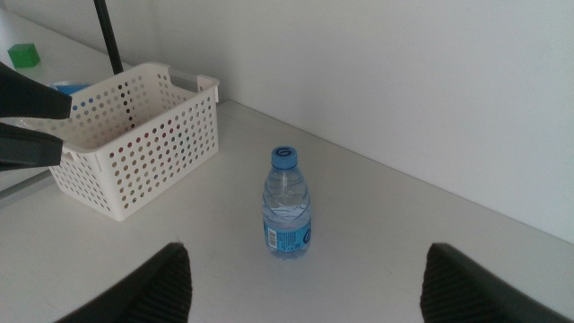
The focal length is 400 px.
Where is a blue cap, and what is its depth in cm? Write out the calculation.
Location: (283, 153)
Edges: (272, 157), (297, 157)
Size in pixels = 297 − 272 = 25 px
Real size ≈ 3.1 cm
Depth = focal length × real size ÷ size in pixels = 400 × 3.1 ÷ 25 = 49.6 cm
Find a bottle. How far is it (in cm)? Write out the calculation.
Location: (285, 193)
Edges: (263, 202), (309, 202)
Size in pixels = 309 − 263 = 46 px
Real size ≈ 6.0 cm
Depth = focal length × real size ÷ size in pixels = 400 × 6.0 ÷ 46 = 52.2 cm
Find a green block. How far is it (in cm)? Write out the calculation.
Location: (22, 53)
Edges: (19, 44), (28, 66)
Size in pixels = √((28 − 19)² + (66 − 44)²) = 24 px
Real size ≈ 6.6 cm
Depth = focal length × real size ÷ size in pixels = 400 × 6.6 ÷ 24 = 110.0 cm
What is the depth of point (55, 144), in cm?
29.2
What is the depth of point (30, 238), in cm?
61.3
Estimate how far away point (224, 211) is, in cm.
66.3
